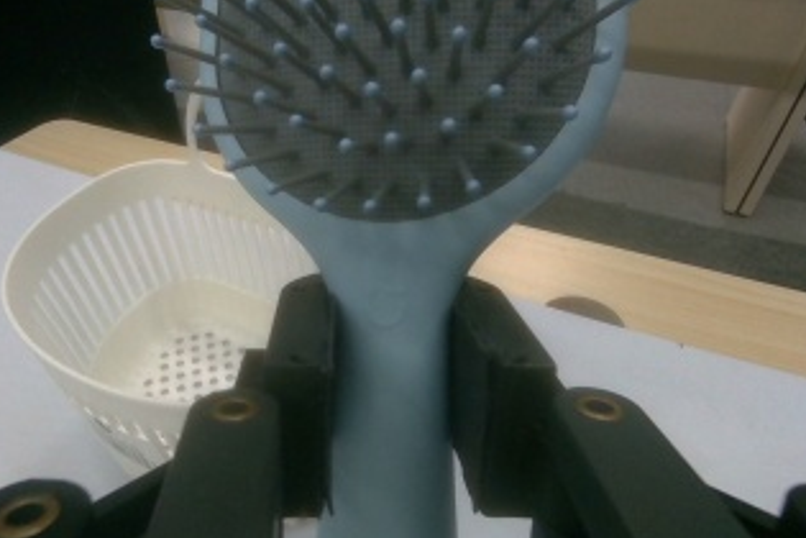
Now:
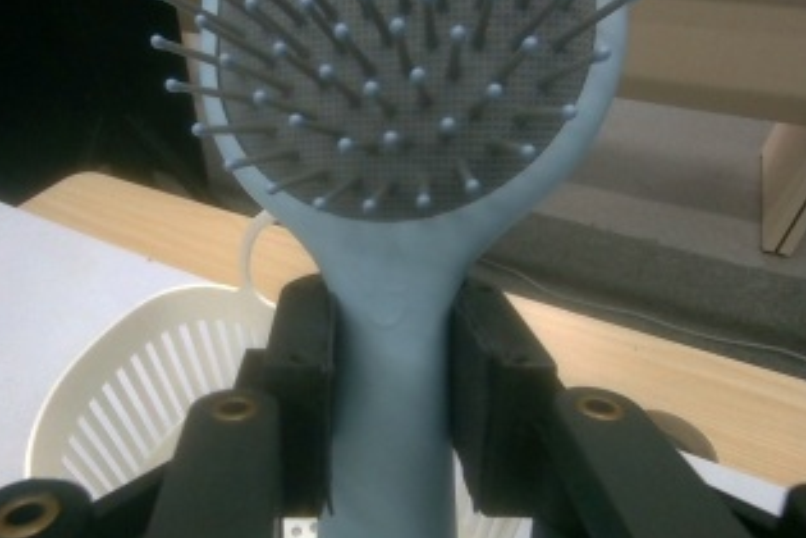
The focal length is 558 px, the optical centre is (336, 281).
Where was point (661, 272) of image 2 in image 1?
[628, 234]
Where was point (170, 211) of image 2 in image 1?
[141, 149]
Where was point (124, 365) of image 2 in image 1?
[90, 231]
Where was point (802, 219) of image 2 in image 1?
[760, 179]
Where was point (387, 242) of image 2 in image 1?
moved
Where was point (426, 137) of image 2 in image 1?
moved
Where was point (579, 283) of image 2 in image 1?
hidden
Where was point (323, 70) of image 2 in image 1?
moved
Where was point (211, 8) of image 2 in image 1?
on the gripper
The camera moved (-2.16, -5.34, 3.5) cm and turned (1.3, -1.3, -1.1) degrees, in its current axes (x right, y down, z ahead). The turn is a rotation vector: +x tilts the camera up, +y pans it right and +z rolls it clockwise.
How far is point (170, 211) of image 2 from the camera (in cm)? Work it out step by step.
Match in image 1: (141, 149)
Lens distortion: small
Without the rotation = (141, 149) rotated by (-1.3, 1.3, 1.1) degrees = (158, 160)
Parallax in y = 160 − 211 = -51 px
Pixels from centre = 160 − 281 = -121 px
Depth = (focal length × move down − pixels from centre × move ahead) / parallax = (558 × (-5.34) − (-121) × 3.5) / (-51) = (-2979.72 − (-423.5)) / (-51) = -2556.22 / (-51) = 50.1 cm
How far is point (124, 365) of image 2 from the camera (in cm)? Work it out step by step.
Match in image 1: (90, 231)
Lens distortion: small
Without the rotation = (90, 231) rotated by (-1.3, 1.3, 1.1) degrees = (106, 240)
Parallax in y = 240 − 365 = -125 px
Pixels from centre = 240 − 281 = -41 px
Depth = (focal length × move down − pixels from centre × move ahead) / parallax = (558 × (-5.34) − (-41) × 3.5) / (-125) = (-2979.72 − (-143.5)) / (-125) = -2836.22 / (-125) = 22.7 cm
